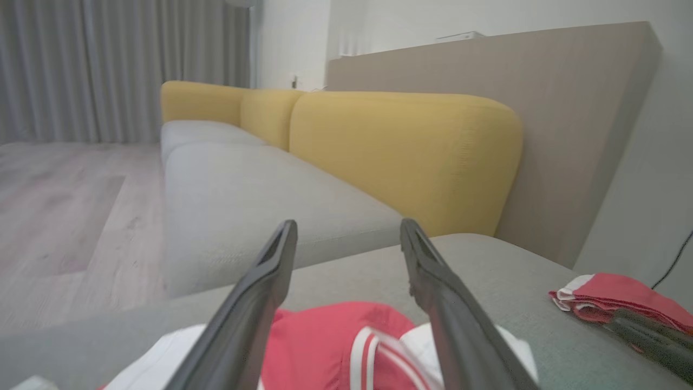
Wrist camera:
Input: Verify: the yellow sofa backrest at column 400, row 157 has smaller depth from the camera than the shirt at column 325, row 347. Yes or no?
Output: no
Input: Tell me how far into the scene point column 525, row 335 sits, measured from the camera. I need it in inches. A rough figure will do.
Output: ~12 inches
Input: From the yellow sofa backrest at column 400, row 157, how far is point column 120, row 130? I need it in inches. A rough figure will do.
Output: ~128 inches
Input: From where the camera sits, does point column 144, row 36 lie nearer than point column 333, row 313? Yes or no?
Output: no
Input: Can you tell how far point column 574, row 330 is from the camera? I need it in inches. A rough figure will do.
Output: ~13 inches
Input: Please report the distance between the lens and point column 120, row 130. I need it in inches. A rough figure will do.
Output: ~107 inches
